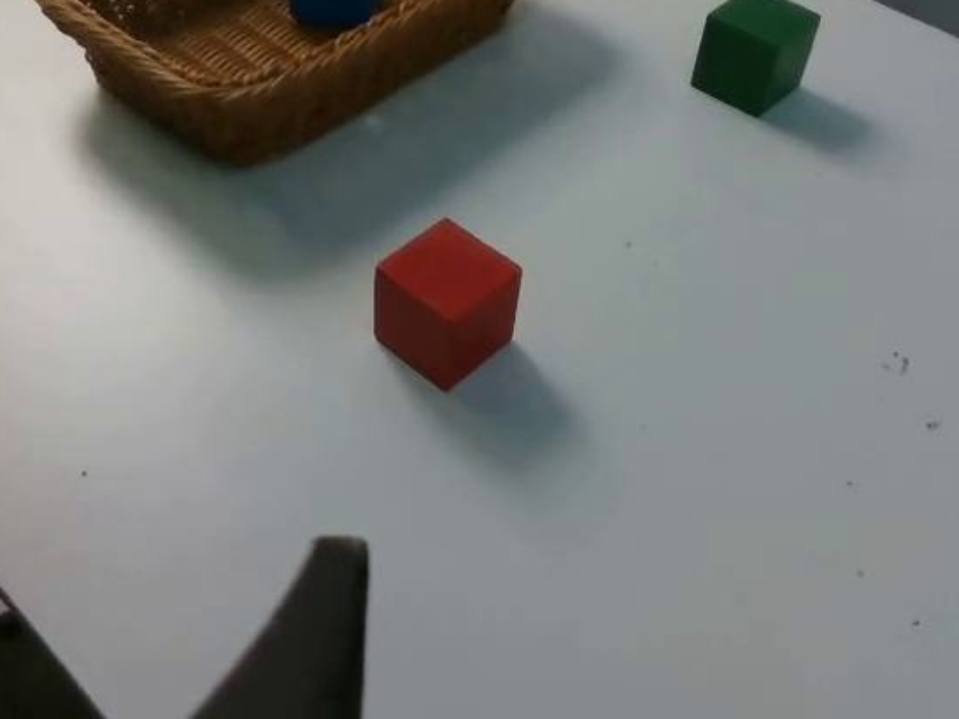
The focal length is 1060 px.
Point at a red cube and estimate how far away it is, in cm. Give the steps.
Position in the image: (446, 304)
Endpoints: (402, 358), (487, 244)
Apparent size = sqrt((487 - 402)^2 + (358 - 244)^2) = 142 px
Real size: about 6.7 cm
Distance = focal length * real size / apparent size = 1060 * 6.7 / 142 = 50.0 cm
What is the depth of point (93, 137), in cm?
62.3
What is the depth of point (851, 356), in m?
0.52
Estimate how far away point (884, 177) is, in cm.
61.8
